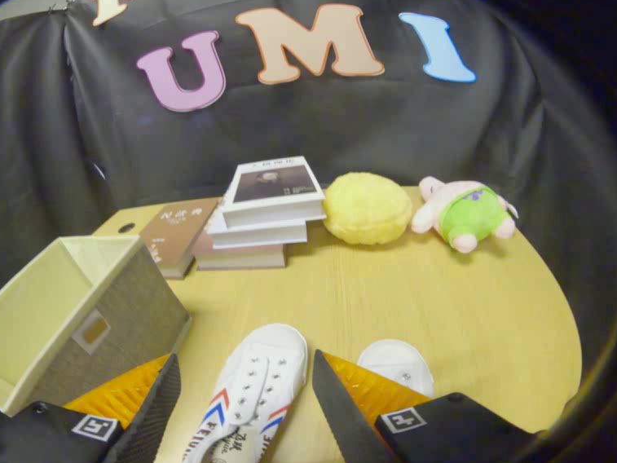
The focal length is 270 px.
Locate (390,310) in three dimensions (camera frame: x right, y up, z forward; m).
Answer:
(0.115, -0.118, 0.337)

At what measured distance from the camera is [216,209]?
0.600 m

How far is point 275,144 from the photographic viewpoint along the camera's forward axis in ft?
2.669

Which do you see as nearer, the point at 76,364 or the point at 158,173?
the point at 76,364

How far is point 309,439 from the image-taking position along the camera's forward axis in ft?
0.613

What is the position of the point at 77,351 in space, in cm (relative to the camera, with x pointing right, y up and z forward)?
(-18.4, -11.2, 13.6)

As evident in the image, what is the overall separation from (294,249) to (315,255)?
0.149 ft

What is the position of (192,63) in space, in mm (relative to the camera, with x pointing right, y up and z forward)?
(-322, 645, 644)

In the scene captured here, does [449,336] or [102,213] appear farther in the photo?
[102,213]

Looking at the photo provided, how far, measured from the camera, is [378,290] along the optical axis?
37.3cm

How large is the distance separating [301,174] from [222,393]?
0.437 m

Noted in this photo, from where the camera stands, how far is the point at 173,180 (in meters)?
0.885

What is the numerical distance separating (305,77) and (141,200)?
829 millimetres

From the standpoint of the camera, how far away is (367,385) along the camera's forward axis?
0.101m

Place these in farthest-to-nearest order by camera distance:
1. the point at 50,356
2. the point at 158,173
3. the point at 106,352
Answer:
1. the point at 158,173
2. the point at 106,352
3. the point at 50,356

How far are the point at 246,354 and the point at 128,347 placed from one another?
0.129m

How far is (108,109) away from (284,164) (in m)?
0.782

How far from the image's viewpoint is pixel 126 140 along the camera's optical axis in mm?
795

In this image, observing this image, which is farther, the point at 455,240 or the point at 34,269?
the point at 455,240

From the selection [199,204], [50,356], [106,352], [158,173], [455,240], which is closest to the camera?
[50,356]

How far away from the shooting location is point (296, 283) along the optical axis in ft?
1.318

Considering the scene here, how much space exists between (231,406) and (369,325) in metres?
0.202

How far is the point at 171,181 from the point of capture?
0.886 metres
